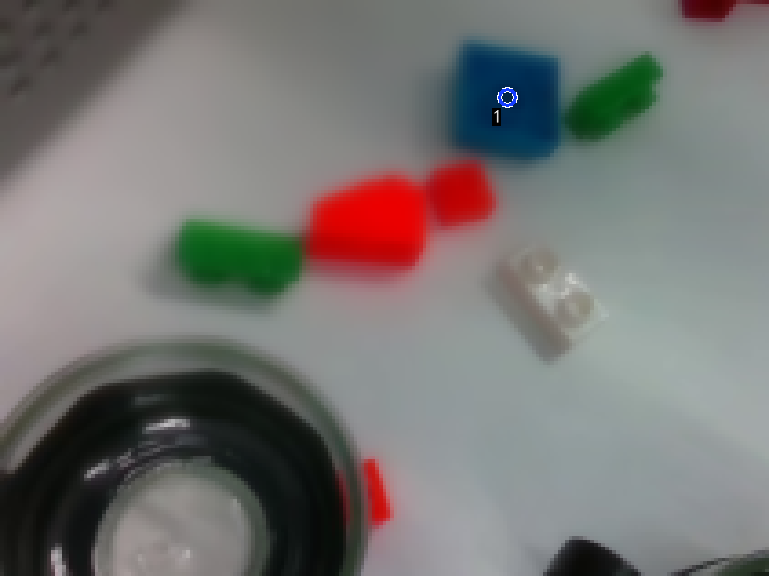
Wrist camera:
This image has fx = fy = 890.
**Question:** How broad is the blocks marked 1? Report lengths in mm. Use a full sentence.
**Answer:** To fit around the blocks marked 1, the fingers should spread 33 millimetres.

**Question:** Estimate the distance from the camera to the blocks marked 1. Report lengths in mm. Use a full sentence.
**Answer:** Looking through the camera, the blocks marked 1 is about 277 millimetres away.

